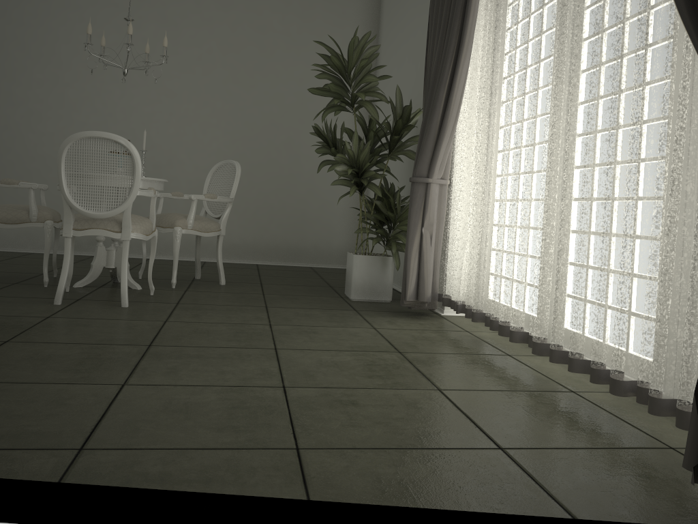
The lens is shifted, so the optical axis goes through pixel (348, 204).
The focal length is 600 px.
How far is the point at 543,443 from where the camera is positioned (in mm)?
1886

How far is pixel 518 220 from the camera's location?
10.1 feet

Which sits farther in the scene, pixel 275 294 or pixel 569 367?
pixel 275 294

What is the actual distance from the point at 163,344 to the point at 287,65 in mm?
4803

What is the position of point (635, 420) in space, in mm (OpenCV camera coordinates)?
(1037, 779, 2178)

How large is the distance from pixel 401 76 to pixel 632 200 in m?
4.09

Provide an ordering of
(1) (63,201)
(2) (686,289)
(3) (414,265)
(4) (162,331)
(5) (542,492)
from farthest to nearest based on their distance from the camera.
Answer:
(3) (414,265) → (1) (63,201) → (4) (162,331) → (2) (686,289) → (5) (542,492)

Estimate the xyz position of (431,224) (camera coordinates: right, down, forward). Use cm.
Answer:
(56, 13, 405)

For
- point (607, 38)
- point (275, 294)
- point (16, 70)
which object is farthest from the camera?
point (16, 70)

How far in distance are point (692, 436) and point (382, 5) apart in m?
6.40

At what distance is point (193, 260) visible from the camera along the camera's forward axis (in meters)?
6.88

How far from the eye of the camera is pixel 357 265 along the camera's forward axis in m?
4.63

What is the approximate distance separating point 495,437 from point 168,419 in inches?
40.6

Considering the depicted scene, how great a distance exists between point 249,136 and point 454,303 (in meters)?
3.92

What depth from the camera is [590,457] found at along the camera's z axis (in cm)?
180

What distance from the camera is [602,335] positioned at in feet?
7.46

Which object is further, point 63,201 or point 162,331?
point 63,201

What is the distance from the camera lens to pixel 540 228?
2.84 metres

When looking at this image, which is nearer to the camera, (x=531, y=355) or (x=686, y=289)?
(x=686, y=289)

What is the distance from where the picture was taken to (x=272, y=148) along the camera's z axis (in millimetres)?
7033

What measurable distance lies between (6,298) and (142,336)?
1.36 metres

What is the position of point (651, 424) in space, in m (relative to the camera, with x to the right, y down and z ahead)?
(1.08, 0.78, 2.15)

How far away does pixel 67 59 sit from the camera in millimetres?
6645
